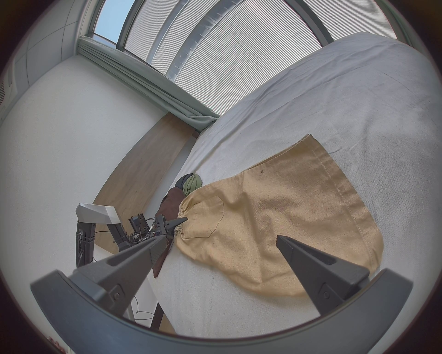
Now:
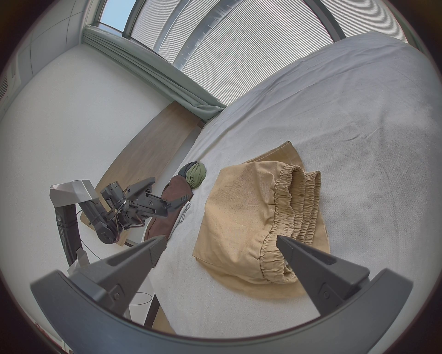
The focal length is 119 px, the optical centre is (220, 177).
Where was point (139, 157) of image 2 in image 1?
[136, 169]
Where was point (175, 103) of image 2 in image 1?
[169, 114]
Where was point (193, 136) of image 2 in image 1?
[188, 146]
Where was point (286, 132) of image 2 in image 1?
[275, 145]
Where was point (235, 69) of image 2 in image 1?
[226, 79]
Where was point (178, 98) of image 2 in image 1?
[172, 110]
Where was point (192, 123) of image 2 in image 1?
[187, 133]
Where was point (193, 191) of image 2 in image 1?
hidden
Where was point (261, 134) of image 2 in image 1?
[252, 147]
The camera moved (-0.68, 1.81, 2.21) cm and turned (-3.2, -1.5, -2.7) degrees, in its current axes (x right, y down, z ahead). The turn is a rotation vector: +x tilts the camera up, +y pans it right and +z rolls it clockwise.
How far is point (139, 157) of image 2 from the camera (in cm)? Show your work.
Match in image 1: (136, 169)
Lens distortion: too large to triangulate
Estimated depth ≈ 87.3 cm
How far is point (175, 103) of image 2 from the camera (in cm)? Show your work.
Match in image 1: (169, 114)
Lens distortion: too large to triangulate
Estimated depth ≈ 118.8 cm
